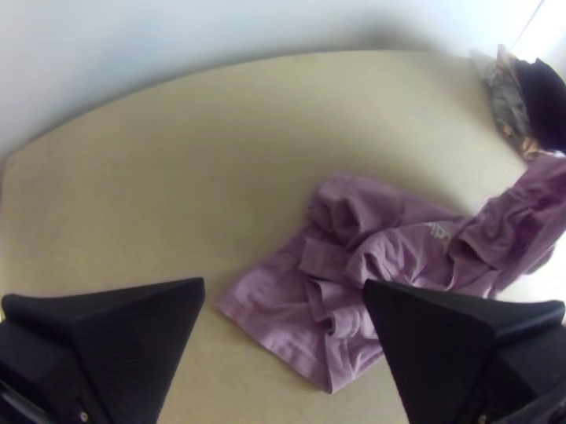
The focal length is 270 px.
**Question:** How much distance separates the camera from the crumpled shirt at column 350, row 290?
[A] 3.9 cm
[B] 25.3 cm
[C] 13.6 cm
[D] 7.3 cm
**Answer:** B

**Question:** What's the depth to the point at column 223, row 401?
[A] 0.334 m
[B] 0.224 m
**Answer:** B

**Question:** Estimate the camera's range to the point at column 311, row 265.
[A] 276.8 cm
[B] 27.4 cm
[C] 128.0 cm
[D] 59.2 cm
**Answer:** B

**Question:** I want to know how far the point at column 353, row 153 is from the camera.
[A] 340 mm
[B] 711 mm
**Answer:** A

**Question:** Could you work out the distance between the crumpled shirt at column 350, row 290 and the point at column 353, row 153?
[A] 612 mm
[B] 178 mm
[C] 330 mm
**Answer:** B

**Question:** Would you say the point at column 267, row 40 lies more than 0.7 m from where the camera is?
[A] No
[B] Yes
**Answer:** A

